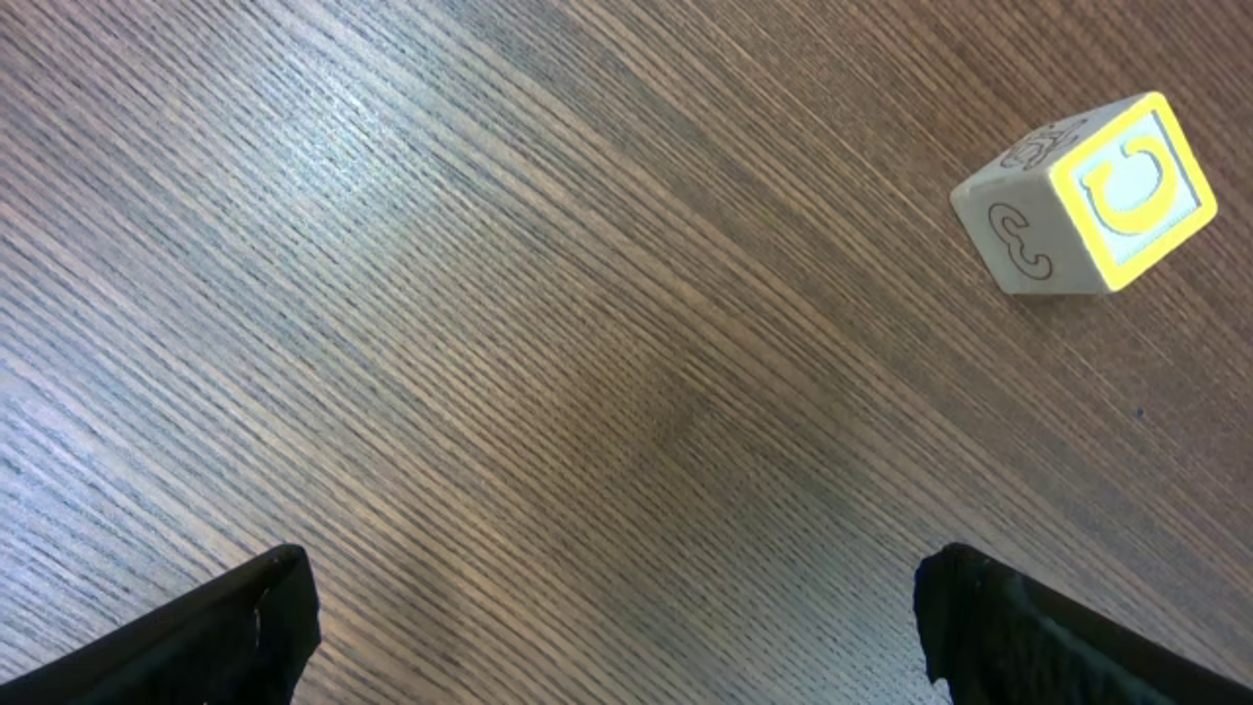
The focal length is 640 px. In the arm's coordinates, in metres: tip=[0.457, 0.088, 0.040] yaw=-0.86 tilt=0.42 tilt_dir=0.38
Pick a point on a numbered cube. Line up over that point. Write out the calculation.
Numbered cube: at (1089, 198)
Spot straight below the gripper: (591, 485)
Error right in the picture ≈ 0.097 m
Error up in the picture ≈ 0.064 m
Picture right, in the arm's axes = (cos(yaw), sin(yaw)) = (cos(-0.86), sin(-0.86)) = (0.652, -0.758)
Picture up, in the arm's axes = (-sin(yaw), cos(yaw)) = (0.758, 0.652)
Move = error right × picture right + error up × picture up = 0.097 × (0.652, -0.758) + 0.064 × (0.758, 0.652) = (0.112, -0.032) m
Target = tip + move = (0.457, 0.088) + (0.112, -0.032) = (0.569, 0.056) m
Distance to move = √(0.112² + (-0.032)²) = 0.116 m
Lined up already (within 0.02 m)? 0.116 ≥ 0.02, so no
